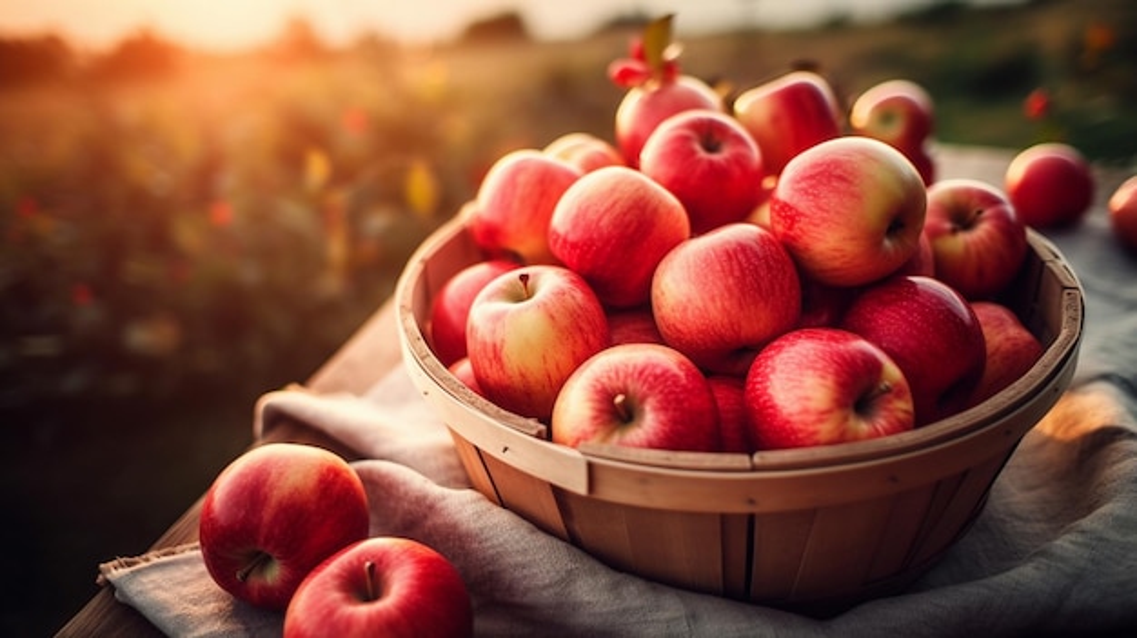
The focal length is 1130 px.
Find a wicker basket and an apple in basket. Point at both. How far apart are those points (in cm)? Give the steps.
Wicker basket: pixel (751, 497), depth ~ 46.2 cm
Apple in basket: pixel (825, 391), depth ~ 49.3 cm
Offset in the image plane ~ 5.6 cm
Depth offset = 49.3 - 46.2 = 3.1 cm
Distance = sqrt(offset in the image plane**2 + depth offset**2) = sqrt(5.6**2 + 3.1**2) = 6.4 cm
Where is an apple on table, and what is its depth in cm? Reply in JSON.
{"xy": [278, 520], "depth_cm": 53.3}
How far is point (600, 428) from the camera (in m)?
0.503
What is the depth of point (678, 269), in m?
0.561
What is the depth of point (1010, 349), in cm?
58.1
